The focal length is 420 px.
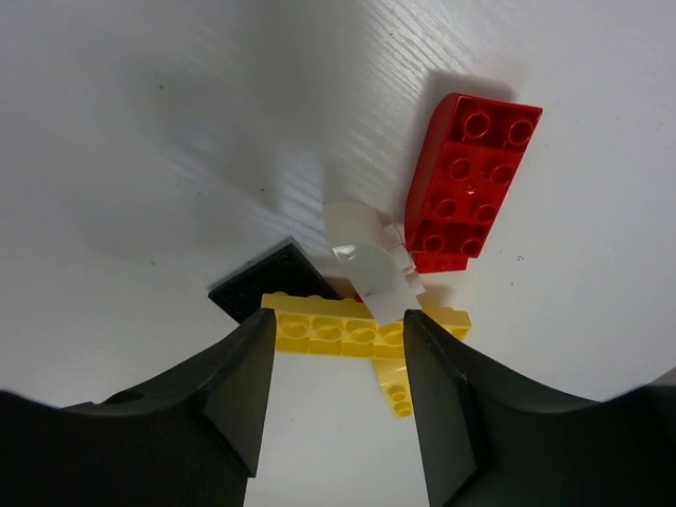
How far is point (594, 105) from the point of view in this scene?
0.158m

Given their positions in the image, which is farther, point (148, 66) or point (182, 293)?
point (182, 293)

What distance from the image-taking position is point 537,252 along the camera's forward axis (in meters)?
0.200

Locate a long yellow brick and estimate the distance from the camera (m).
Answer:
(338, 332), 0.189 m

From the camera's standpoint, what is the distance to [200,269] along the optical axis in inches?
7.30

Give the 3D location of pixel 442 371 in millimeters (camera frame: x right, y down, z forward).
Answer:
(21, 25, 92)

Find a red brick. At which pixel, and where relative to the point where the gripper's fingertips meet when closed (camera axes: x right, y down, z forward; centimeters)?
(471, 180), offset (4.8, -5.0, 0.1)

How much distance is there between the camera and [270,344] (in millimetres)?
140

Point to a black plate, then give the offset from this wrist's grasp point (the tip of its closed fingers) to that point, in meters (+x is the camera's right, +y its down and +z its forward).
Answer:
[273, 287], offset (-0.031, -0.008, 0.044)

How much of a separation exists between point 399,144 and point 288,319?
8.7cm

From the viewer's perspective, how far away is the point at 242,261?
185mm

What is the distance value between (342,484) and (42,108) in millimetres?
307

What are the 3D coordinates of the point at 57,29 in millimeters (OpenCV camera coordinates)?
(-89, -71, 127)

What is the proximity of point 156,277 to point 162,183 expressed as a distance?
47 millimetres

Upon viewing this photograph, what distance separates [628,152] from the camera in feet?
0.565

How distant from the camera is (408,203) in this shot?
0.564 ft

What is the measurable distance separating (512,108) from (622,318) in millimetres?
166

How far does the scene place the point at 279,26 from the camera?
0.434 ft

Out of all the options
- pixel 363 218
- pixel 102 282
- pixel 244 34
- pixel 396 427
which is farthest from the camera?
pixel 396 427
